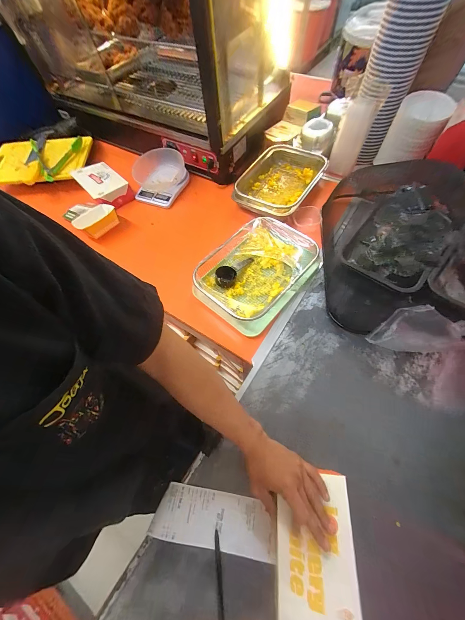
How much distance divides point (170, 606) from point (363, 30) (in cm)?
168.8

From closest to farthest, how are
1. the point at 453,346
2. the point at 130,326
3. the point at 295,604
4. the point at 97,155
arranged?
the point at 130,326, the point at 295,604, the point at 453,346, the point at 97,155

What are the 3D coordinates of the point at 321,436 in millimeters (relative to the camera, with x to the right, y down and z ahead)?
(174, 249, 471)

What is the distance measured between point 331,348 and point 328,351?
11 mm

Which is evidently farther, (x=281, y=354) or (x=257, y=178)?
(x=257, y=178)

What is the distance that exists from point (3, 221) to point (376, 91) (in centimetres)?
95.9

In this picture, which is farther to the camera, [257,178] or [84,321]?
[257,178]

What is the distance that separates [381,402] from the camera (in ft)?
1.60

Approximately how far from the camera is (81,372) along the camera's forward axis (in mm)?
235

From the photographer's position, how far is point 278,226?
2.091 ft

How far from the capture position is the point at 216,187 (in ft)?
2.81

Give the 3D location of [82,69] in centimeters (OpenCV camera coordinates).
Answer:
(-55.5, -89.2, 88.9)

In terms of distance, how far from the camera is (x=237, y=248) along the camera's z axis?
62.2 centimetres

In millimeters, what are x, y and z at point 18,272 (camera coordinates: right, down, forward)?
(-158, -28, 178)

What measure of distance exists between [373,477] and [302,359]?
0.785ft

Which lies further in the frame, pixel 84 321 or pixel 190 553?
pixel 190 553

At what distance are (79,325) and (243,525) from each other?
0.43m

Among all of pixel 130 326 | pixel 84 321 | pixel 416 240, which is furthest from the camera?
pixel 416 240

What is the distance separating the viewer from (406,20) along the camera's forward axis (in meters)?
0.55

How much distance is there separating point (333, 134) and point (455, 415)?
0.88m

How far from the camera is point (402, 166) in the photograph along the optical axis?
605mm

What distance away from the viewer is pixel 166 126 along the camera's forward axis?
0.81 m

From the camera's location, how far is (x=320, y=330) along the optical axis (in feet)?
1.87
